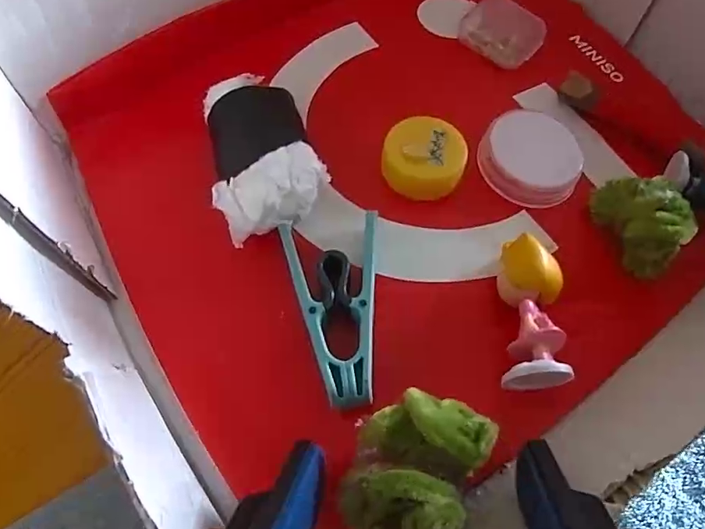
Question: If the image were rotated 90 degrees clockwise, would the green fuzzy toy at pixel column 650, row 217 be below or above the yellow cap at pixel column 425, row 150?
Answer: Below

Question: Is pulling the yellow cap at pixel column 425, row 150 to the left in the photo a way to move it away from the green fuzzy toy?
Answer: Yes

